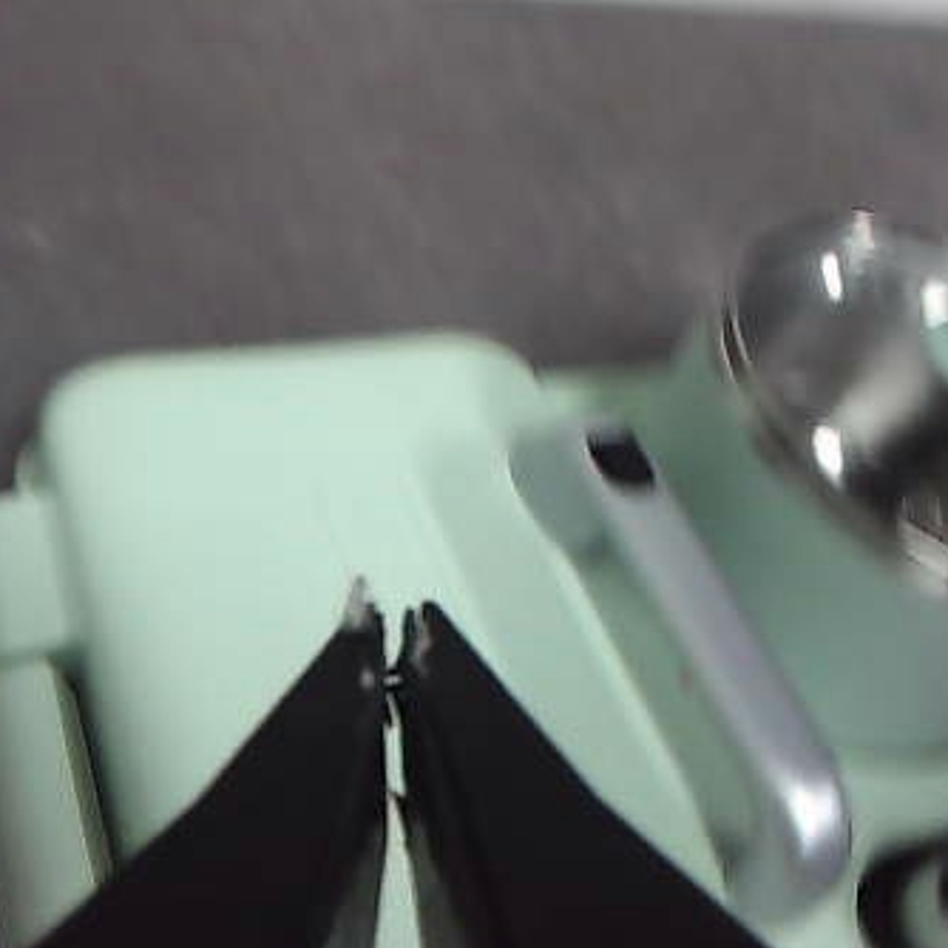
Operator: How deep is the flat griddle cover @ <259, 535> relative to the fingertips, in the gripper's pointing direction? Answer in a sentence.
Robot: The approach depth from the fingertips to the flat griddle cover @ <259, 535> is about 197 mm.
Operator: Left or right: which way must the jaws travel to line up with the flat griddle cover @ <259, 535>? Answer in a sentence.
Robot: For alignment with the flat griddle cover @ <259, 535>, the direction of travel is left.
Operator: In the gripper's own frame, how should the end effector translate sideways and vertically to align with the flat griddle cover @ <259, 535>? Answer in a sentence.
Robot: To center the flat griddle cover @ <259, 535> on the tool axis, the gripper moves 37 mm to the left and 102 mm down.
